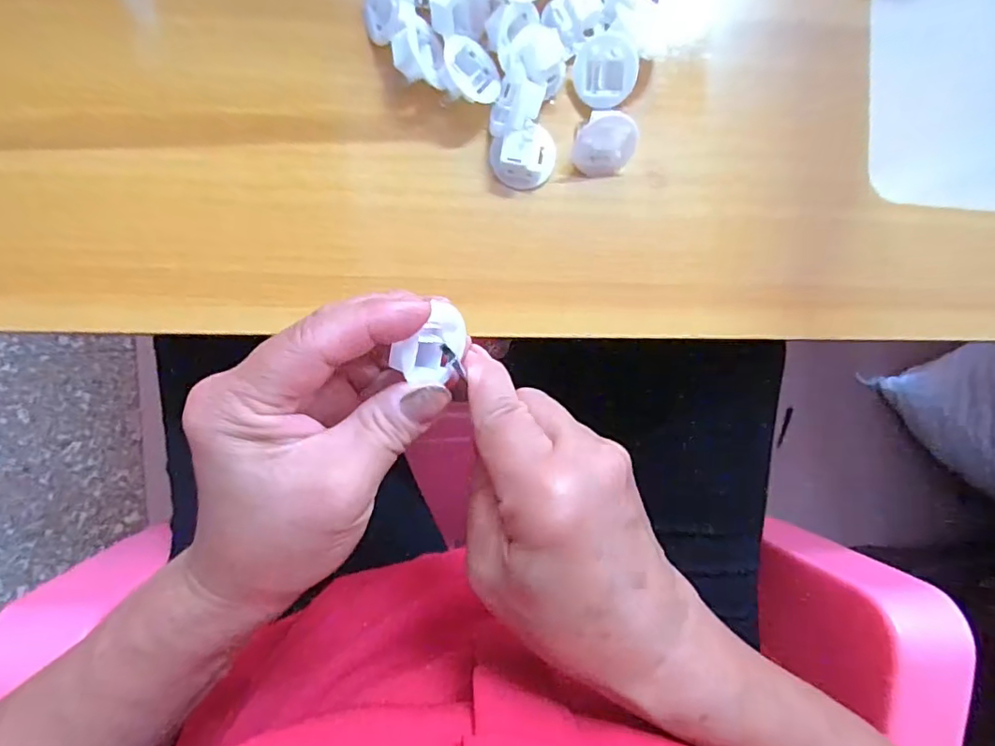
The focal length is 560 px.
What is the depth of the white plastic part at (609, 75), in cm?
28.4
